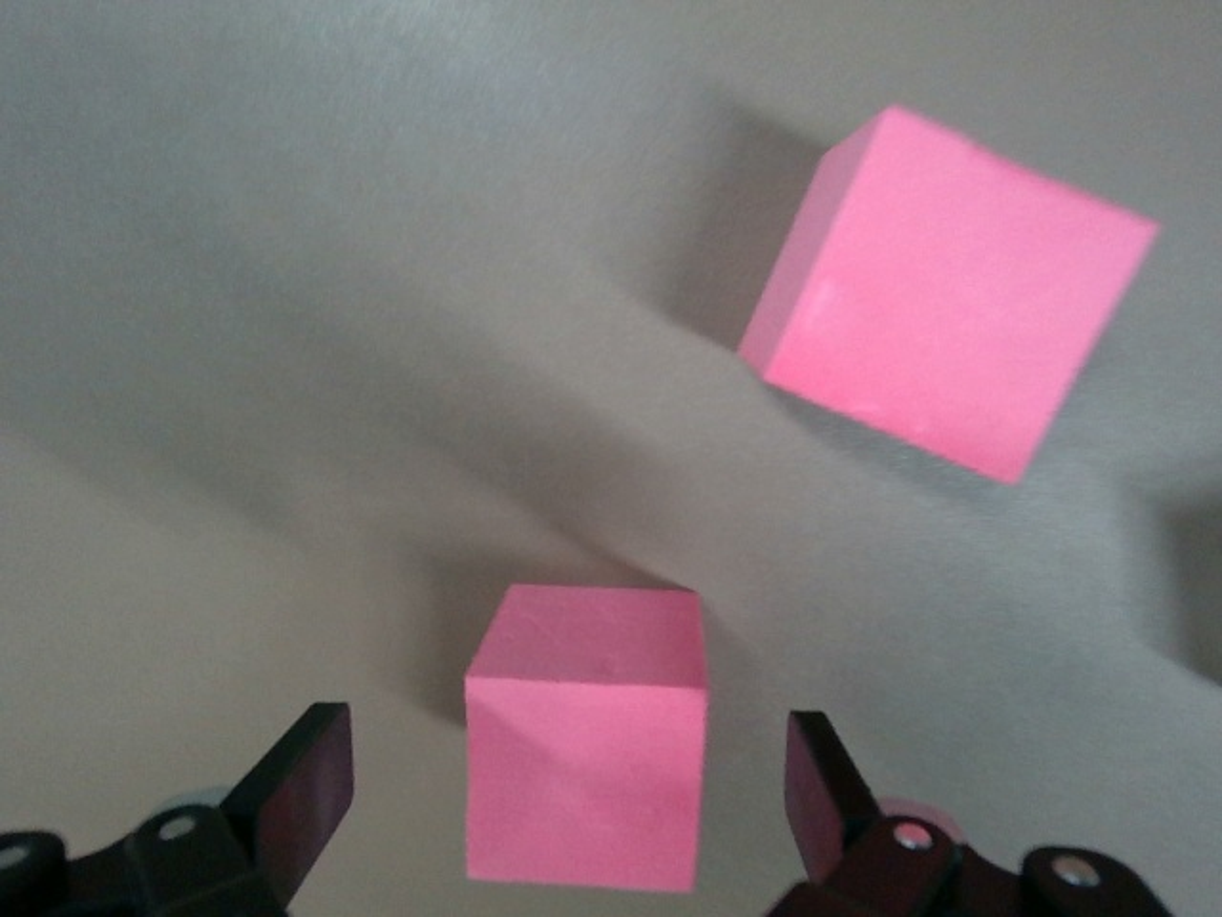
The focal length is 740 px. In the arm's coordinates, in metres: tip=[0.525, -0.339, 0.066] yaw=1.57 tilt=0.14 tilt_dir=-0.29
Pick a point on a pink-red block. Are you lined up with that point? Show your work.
Pink-red block: at (587, 757)
Where the gripper would land: (576, 709)
Offset right in the image ≈ 0.002 m
Offset up in the image ≈ -0.013 m
Image right, in the arm's axes = (cos(yaw), sin(yaw)) = (cos(1.57), sin(1.57)) = (0.001, 1.000)
Image up, in the arm's axes = (-sin(yaw), cos(yaw)) = (-1.000, 0.001)
Move = offset right × image right + offset up × image up = 0.002 × (0.001, 1.000) + (-0.013) × (-1.000, 0.001) = (0.013, 0.002) m
Target = tip + move = (0.525, -0.339) + (0.013, 0.002) = (0.538, -0.337) m
Length of the move = √(0.013² + 0.002²) = 0.013 m
Lined up (within 0.02 m)? 0.013 < 0.02, so yes
